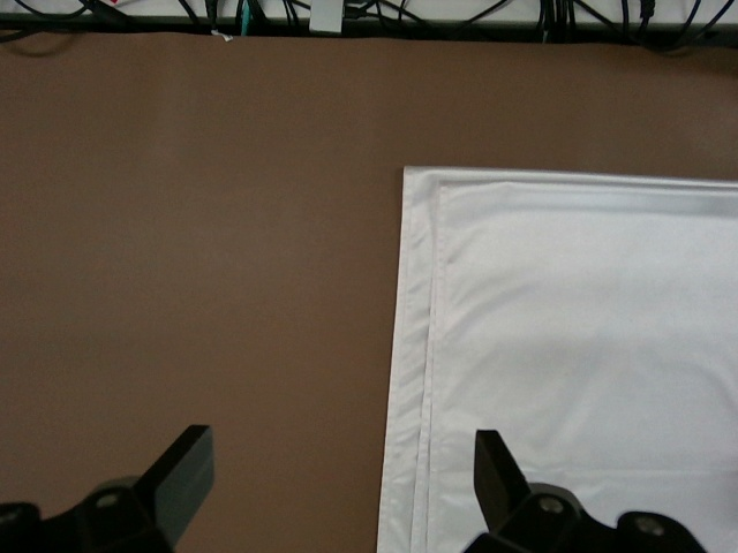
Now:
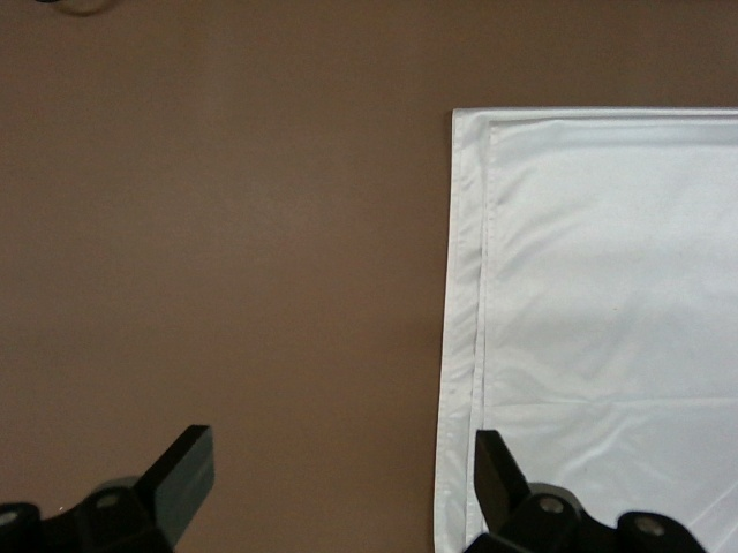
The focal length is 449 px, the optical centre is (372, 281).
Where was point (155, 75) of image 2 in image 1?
[104, 119]
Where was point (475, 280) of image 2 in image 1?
[423, 340]
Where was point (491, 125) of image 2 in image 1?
[441, 184]
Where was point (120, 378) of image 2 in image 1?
[46, 430]
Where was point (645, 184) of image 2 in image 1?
[595, 249]
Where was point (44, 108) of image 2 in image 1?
out of view
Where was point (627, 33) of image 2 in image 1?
[577, 101]
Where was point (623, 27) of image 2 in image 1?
[573, 95]
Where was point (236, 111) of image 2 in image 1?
[186, 158]
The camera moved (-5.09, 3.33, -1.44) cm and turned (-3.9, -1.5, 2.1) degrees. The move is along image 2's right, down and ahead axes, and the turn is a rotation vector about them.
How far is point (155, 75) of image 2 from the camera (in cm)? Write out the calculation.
In image 1: (104, 119)
Lens distortion: small
With the camera's turn undone = (104, 119) rotated by (3.9, 1.5, -2.1) degrees = (107, 96)
Parallax in x = 107 − 155 = -48 px
Pixels from centre = 107 − 372 = -265 px
Depth = (focal length × move right − pixels from centre × move ahead) ÷ parallax = (449 × (-5.09) − (-265) × (-1.44)) ÷ (-48) = (-2285.41 − 381.6) ÷ (-48) = -2667.01 ÷ (-48) = 55.6 cm
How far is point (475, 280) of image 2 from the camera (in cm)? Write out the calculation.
In image 1: (423, 340)
Lens distortion: small
With the camera's turn undone = (423, 340) rotated by (3.9, 1.5, -2.1) degrees = (436, 307)
Parallax in x = 436 − 475 = -39 px
Pixels from centre = 436 − 372 = 64 px
Depth = (focal length × move right − pixels from centre × move ahead) ÷ parallax = (449 × (-5.09) − 64 × (-1.44)) ÷ (-39) = (-2285.41 − (-92.16)) ÷ (-39) = -2193.25 ÷ (-39) = 56.2 cm
